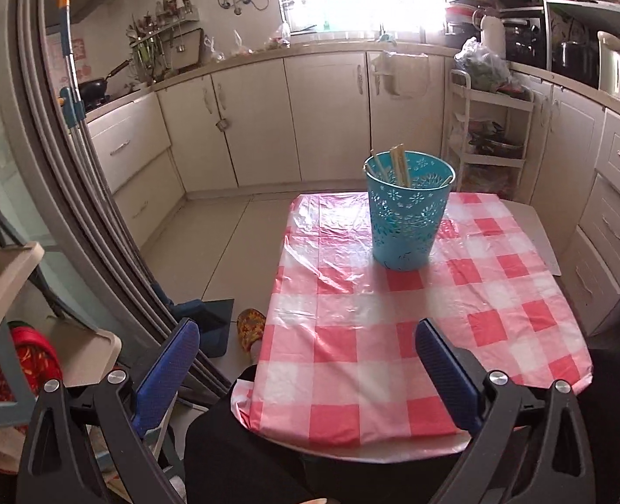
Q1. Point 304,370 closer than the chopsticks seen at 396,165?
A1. yes

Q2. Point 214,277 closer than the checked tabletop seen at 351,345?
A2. no

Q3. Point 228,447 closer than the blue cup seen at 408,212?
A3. yes

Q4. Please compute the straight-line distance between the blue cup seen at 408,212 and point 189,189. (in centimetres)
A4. 150.8 cm

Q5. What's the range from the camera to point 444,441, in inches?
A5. 8.5 in

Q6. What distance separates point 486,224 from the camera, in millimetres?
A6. 476 mm

